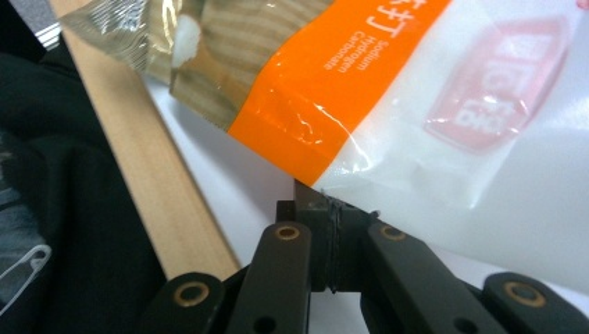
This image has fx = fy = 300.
Quick one: point (47,177) nearer the lens than point (189,14)? Answer yes or no.

No.

Quick one: point (128,223) nearer the lens than point (285,258)? Answer yes or no.

No.

Quick one: point (15,29) nearer the lens than point (267,89)? Answer yes or no.

No.

Point (239,240) is how far from the camera in cm? Reply in plain English.

The estimated depth of point (239,240) from the camera is 13.4 cm.

